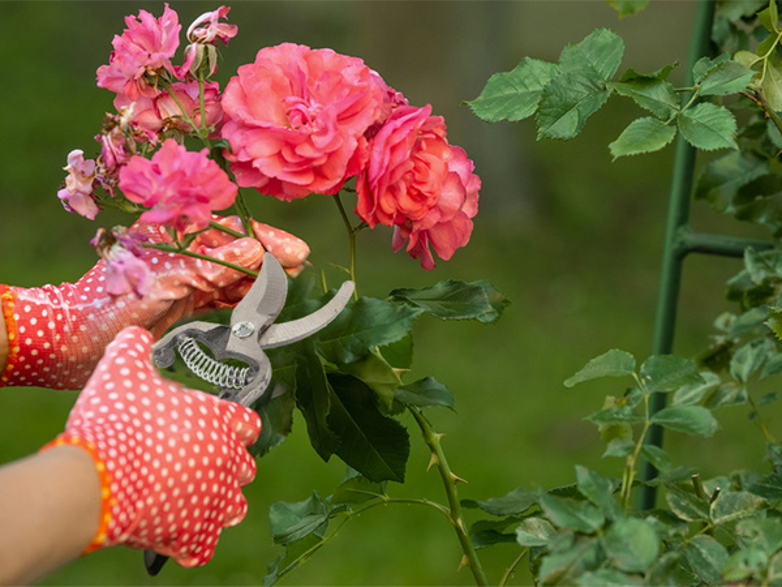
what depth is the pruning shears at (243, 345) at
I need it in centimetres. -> 85.9 cm
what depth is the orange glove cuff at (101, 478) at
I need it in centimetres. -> 77.7 cm
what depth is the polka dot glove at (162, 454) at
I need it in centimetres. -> 79.9 cm
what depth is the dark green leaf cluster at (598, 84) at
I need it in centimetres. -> 86.1 cm
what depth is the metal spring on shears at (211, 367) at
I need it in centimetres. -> 89.4 cm
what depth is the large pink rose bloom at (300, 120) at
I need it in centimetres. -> 87.3 cm
